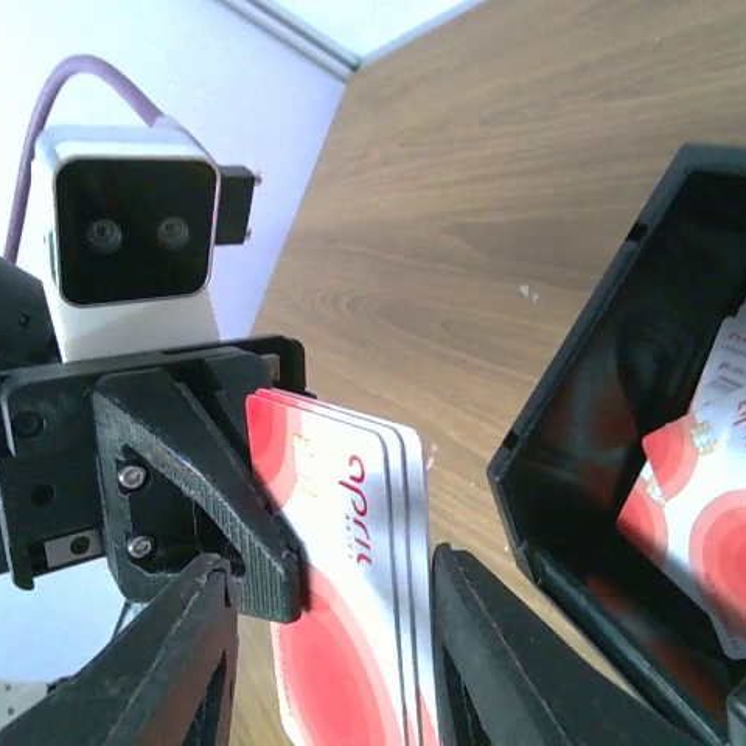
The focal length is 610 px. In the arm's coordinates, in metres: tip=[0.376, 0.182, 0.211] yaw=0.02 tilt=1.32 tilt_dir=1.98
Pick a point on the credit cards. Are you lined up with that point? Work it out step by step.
Credit cards: at (353, 536)
Spot straight below the gripper: (397, 598)
Error right in the image ≈ -0.006 m
Error up in the image ≈ 0.012 m
Image right, in the arm's axes = (cos(yaw), sin(yaw)) = (cos(0.02), sin(0.02)) = (1.000, 0.020)
Image up, in the arm's axes = (-sin(yaw), cos(yaw)) = (-0.020, 1.000)
Move = error right × image right + error up × image up = -0.006 × (1.000, 0.020) + 0.012 × (-0.020, 1.000) = (-0.006, 0.012) m
Goal = tip + move = (0.376, 0.182) + (-0.006, 0.012) = (0.370, 0.194) m
Length of the move = √((-0.006)² + 0.012²) = 0.013 m
Lined up (within 0.02 m)? 0.013 < 0.02, so yes
